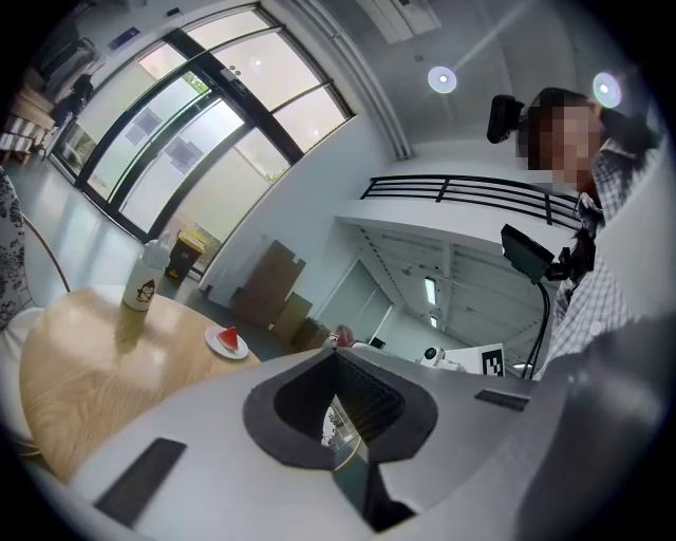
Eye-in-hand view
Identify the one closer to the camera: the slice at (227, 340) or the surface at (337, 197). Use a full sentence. Measured from the camera, the closer of the slice at (227, 340) and the surface at (337, 197) is the slice at (227, 340).
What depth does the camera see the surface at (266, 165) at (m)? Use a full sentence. The camera sees the surface at (266, 165) at a depth of 2.16 metres.
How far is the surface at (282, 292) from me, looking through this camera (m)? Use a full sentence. The range from the camera to the surface at (282, 292) is 2.42 metres.
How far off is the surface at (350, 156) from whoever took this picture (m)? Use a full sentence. The depth at the surface at (350, 156) is 2.66 metres.
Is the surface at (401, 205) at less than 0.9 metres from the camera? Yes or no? No
